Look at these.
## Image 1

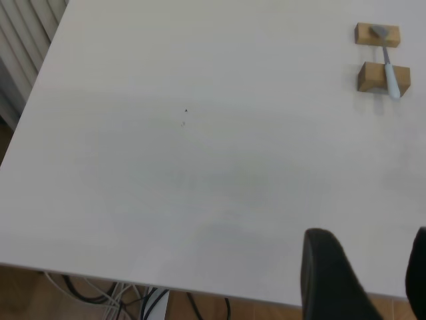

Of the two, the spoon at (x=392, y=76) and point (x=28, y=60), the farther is point (x=28, y=60).
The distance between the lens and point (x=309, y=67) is 58.7 centimetres.
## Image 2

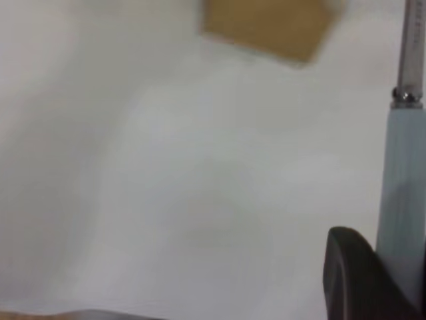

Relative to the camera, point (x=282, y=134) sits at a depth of 27.2 centimetres.
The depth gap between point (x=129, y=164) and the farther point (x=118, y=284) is 6.9 centimetres.
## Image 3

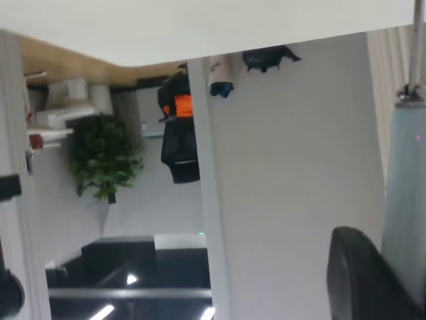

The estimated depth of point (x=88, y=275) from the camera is 514.7 centimetres.
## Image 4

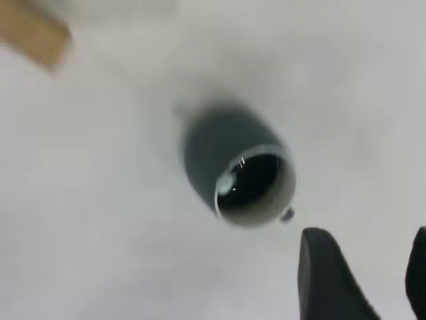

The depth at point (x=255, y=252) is 52.3 centimetres.
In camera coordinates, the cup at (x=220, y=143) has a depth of 36.7 centimetres.
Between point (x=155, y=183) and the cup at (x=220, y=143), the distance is 9.3 centimetres.
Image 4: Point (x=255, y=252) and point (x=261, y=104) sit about 20.3 centimetres from each other.
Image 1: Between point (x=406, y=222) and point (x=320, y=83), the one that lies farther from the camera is point (x=320, y=83).
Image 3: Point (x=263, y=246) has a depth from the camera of 155.0 centimetres.
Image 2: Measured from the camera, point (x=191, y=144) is 27.5 centimetres away.
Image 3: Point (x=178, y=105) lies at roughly 331.0 centimetres from the camera.
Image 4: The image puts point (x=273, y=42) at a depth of 39.1 centimetres.
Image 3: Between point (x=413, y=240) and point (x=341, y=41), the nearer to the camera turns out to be point (x=413, y=240).
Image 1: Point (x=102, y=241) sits 47.3 centimetres from the camera.
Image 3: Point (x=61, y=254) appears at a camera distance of 469.4 centimetres.
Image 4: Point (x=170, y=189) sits 43.1 centimetres from the camera.
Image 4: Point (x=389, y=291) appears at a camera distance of 66.8 centimetres.
